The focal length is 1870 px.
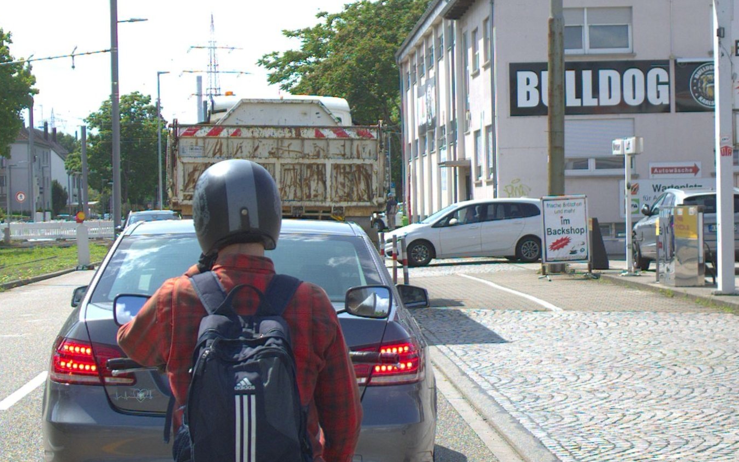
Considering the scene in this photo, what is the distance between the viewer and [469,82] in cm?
6338

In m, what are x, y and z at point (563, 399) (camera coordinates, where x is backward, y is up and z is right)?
(-14.50, -1.29, 1.50)

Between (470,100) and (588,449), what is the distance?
48371mm

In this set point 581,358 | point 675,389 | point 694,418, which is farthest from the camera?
point 581,358

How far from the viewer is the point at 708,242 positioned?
93.3 feet

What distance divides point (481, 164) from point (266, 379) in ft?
181

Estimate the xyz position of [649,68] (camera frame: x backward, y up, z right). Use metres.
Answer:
(-49.80, 4.28, 7.41)

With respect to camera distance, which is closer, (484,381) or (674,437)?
(674,437)

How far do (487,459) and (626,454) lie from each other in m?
0.85

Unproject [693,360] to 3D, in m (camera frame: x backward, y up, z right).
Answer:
(-17.25, -1.18, 2.97)

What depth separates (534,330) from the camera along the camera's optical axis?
72.1 ft

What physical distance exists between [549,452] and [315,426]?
7.07 metres

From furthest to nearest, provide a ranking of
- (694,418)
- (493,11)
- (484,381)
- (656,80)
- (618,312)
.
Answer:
(493,11)
(656,80)
(618,312)
(484,381)
(694,418)

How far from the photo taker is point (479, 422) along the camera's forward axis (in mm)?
13540

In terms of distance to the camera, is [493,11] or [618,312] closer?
[618,312]

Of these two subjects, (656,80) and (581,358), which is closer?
(581,358)

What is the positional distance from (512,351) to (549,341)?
1285 millimetres

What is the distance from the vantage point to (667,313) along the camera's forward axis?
23.7 metres

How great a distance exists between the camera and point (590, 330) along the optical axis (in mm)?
21669

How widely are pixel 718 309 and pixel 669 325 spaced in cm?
267

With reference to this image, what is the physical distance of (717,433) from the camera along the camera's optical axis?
472 inches

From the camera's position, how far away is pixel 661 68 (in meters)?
49.8

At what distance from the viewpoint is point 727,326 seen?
2159 centimetres
